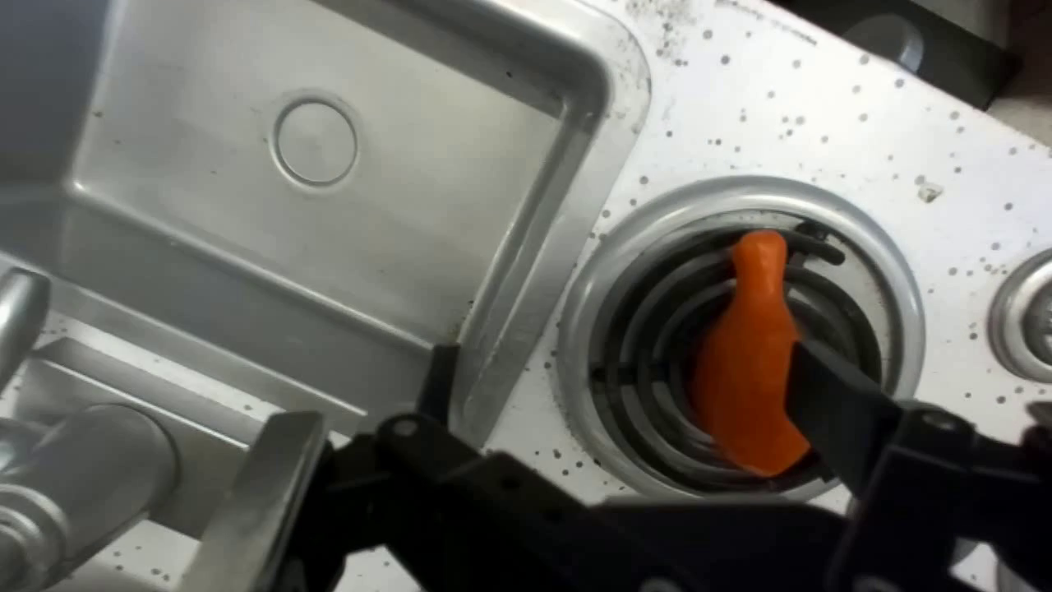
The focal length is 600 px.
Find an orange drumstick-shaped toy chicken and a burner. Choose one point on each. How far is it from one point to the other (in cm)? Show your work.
Orange drumstick-shaped toy chicken: pixel (746, 348), depth ≈ 20.0 cm
Burner: pixel (652, 290), depth ≈ 21.4 cm
Offset across the image ≈ 3.4 cm
Depth offset = 21.4 - 20.0 = 1.4 cm
Distance = √(offset across the image² + depth offset²) = √(3.4² + 1.4²) = 3.7 cm
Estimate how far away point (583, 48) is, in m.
0.206
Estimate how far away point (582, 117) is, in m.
0.261
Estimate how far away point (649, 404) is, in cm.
22.1
